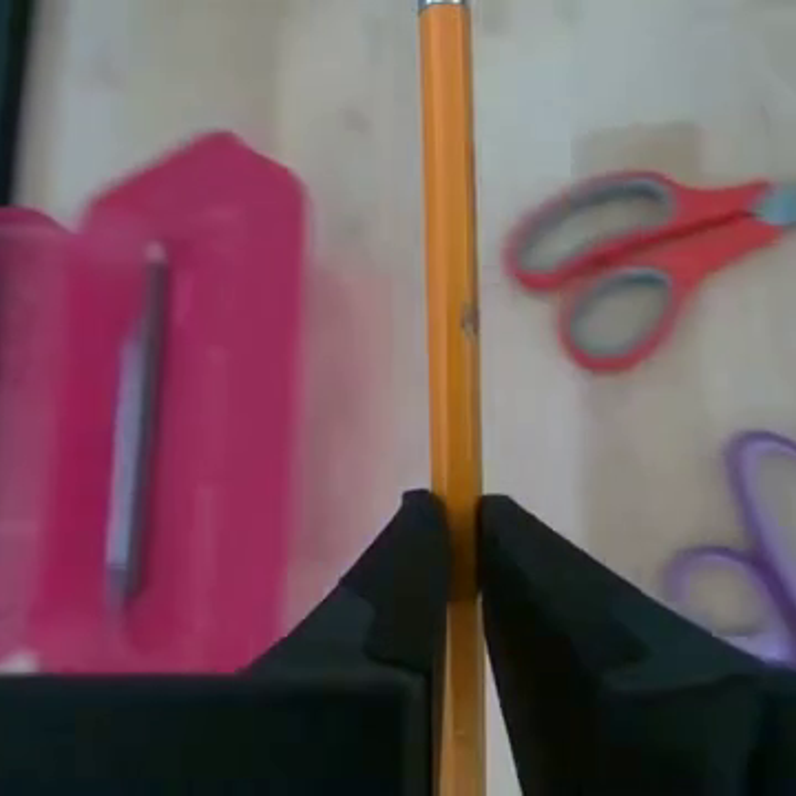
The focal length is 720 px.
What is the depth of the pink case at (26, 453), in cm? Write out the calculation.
Physical span ≈ 20.4 cm
Edge pixels: (21, 650), (34, 212)
Span in pixels = √((34 - 21)² + (650 - 212)²) = 438 px
Distance from the camera = focal length × physical span / span in pixels = 720 × 20.4 / 438 = 33.5 cm
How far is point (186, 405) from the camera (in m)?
0.33
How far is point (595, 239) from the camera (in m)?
0.29
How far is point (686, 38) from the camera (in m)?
0.29
